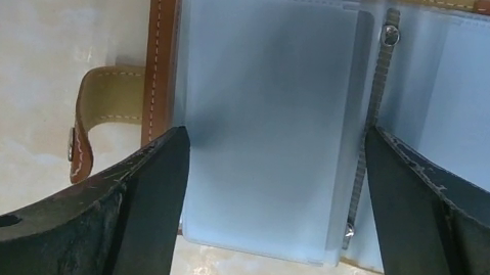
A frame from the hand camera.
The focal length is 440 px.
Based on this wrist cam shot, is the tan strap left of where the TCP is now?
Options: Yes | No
Yes
